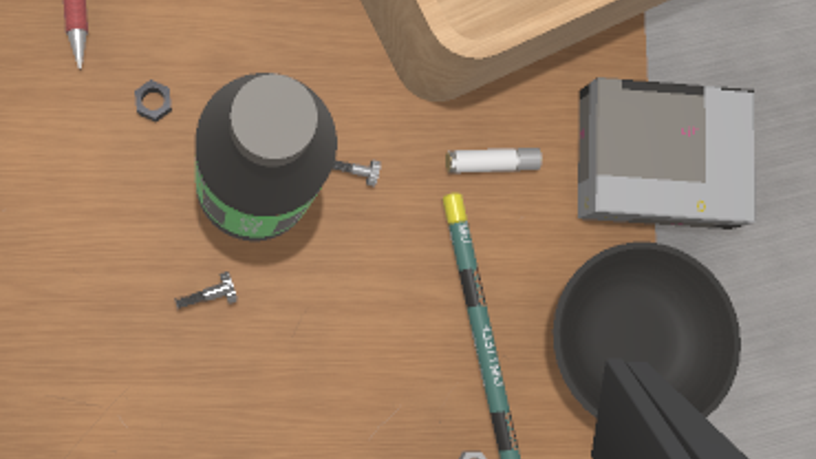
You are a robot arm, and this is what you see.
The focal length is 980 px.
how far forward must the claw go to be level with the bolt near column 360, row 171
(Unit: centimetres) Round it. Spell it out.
thirty-two centimetres

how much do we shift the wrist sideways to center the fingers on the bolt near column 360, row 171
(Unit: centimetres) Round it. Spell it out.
five centimetres right

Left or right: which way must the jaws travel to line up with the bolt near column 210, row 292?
left

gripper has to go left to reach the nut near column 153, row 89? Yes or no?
yes

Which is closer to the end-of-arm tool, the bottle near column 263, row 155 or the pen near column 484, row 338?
the bottle

